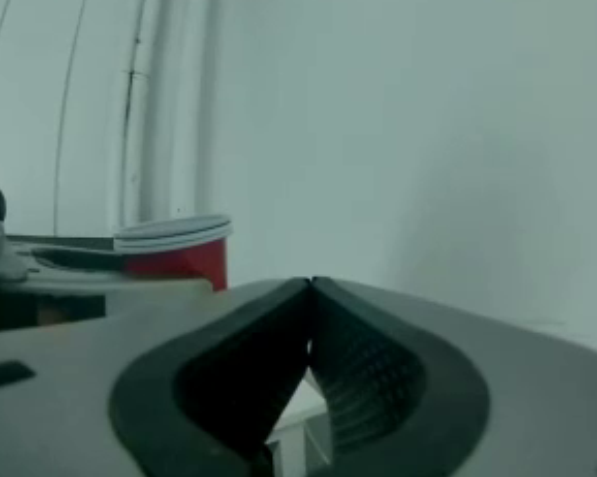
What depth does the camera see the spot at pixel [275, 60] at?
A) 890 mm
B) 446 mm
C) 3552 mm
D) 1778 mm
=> A
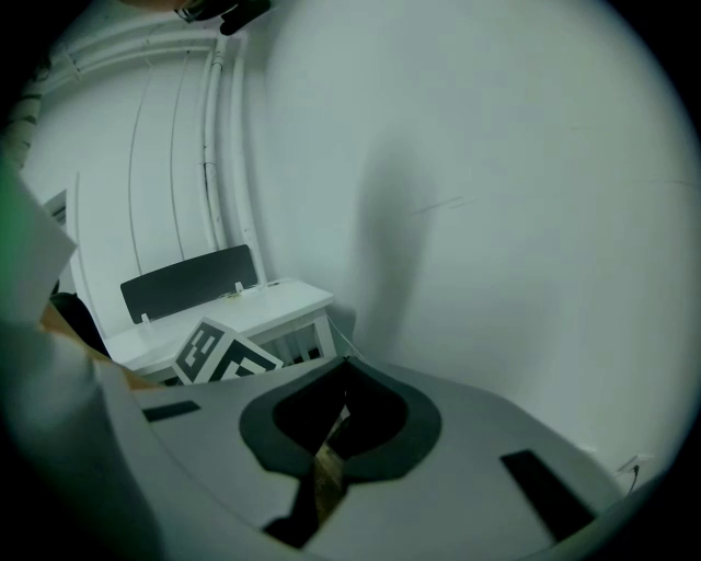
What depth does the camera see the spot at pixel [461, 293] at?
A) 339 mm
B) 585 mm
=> A
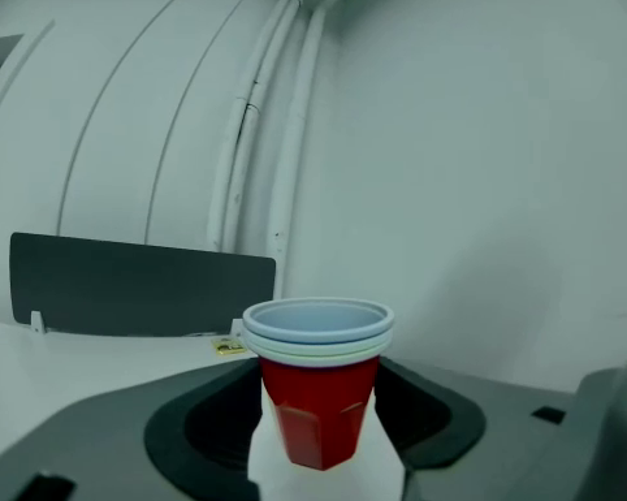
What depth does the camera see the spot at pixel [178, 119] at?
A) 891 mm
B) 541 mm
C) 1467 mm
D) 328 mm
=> B
